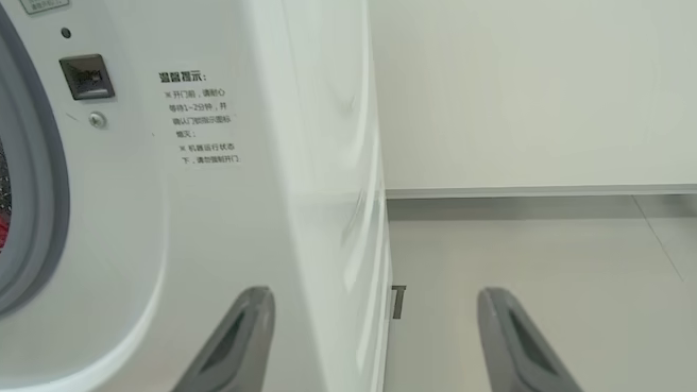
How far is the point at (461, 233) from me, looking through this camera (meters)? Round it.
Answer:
0.91 m
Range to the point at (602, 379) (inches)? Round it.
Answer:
24 in
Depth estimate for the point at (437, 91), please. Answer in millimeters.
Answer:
830 mm
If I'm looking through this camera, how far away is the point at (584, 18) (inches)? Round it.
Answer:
29 in
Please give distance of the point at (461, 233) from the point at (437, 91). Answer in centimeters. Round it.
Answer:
25 cm
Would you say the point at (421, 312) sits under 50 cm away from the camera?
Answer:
no
